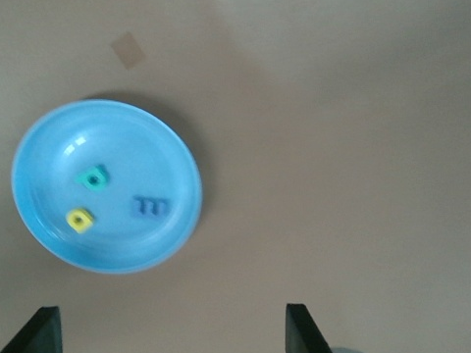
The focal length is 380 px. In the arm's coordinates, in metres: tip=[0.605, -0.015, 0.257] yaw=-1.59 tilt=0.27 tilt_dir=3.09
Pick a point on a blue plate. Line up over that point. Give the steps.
Blue plate: pixel (48, 150)
Going straight down, the gripper lands at: (190, 140)
Offset right in the picture ≈ -0.151 m
Offset up in the picture ≈ -0.005 m
Picture right, in the arm's axes = (cos(yaw), sin(yaw)) = (cos(-1.59), sin(-1.59)) = (-0.019, -1.000)
Picture up, in the arm's axes = (-sin(yaw), cos(yaw)) = (1.000, -0.019)
Move = offset right × picture right + offset up × picture up = -0.151 × (-0.019, -1.000) + (-0.005) × (1.000, -0.019) = (-0.002, 0.151) m
New position = tip + move = (0.605, -0.015) + (-0.002, 0.151) = (0.603, 0.136) m
Distance to move = √((-0.002)² + 0.151²) = 0.151 m
Lined up before moving (within 0.02 m)? 0.151 ≥ 0.02, so no
